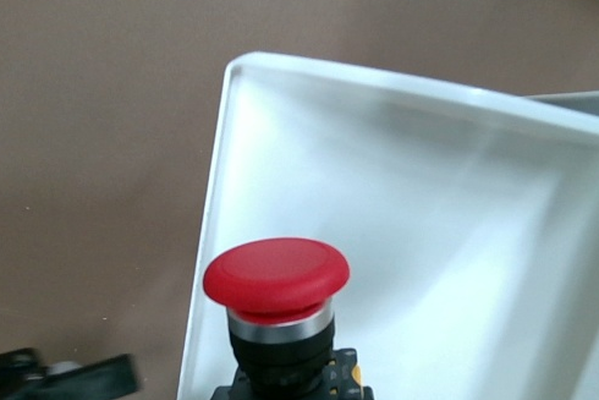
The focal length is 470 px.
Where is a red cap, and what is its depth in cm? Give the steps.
Position in the image: (274, 279)
Endpoints: (207, 293), (347, 267)
Span in pixels = √((347 - 207)² + (293 - 267)²) = 142 px
Actual span ≈ 3.8 cm
Depth = focal length × actual span / span in pixels = 470 × 3.8 / 142 = 12.6 cm
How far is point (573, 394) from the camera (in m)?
0.198
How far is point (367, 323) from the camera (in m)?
0.199
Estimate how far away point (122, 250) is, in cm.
34.2
